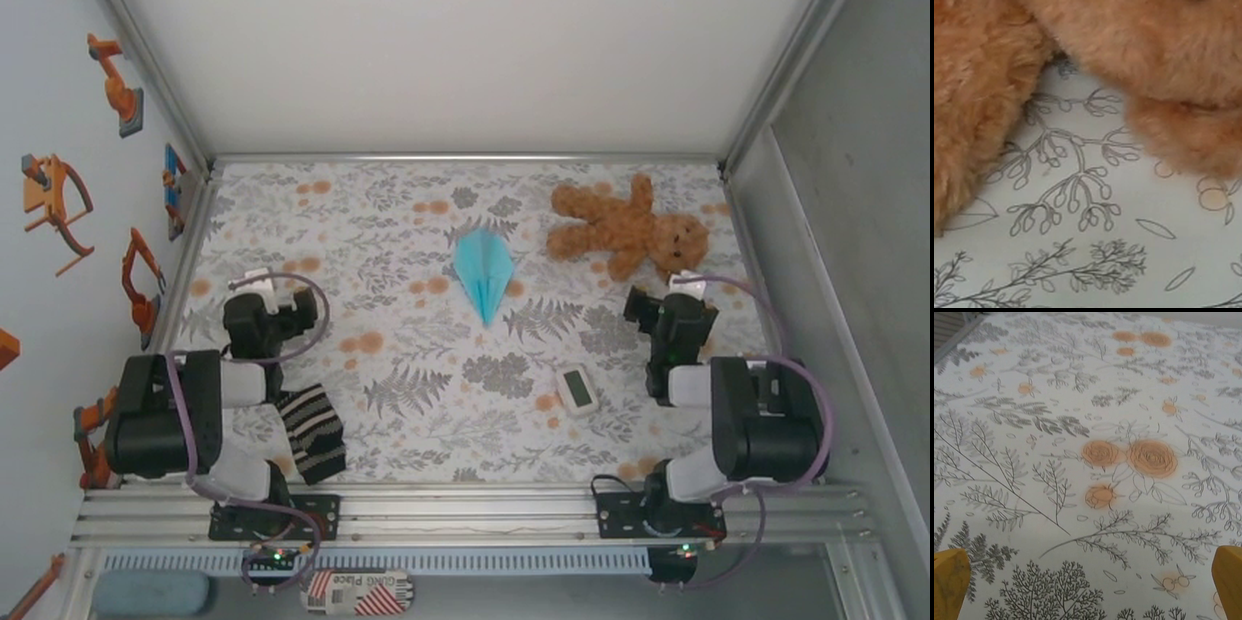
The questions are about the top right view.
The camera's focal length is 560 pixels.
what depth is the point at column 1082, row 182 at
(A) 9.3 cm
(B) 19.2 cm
(B) 19.2 cm

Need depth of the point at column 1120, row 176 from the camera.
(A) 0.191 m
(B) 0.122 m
(A) 0.191 m

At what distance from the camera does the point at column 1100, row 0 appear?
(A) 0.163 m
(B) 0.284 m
(A) 0.163 m

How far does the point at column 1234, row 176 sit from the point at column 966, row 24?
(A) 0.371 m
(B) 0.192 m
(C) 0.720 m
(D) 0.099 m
(D) 0.099 m

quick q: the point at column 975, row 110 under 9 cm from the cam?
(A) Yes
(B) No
(B) No

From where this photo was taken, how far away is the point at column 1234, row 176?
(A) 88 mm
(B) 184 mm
(B) 184 mm

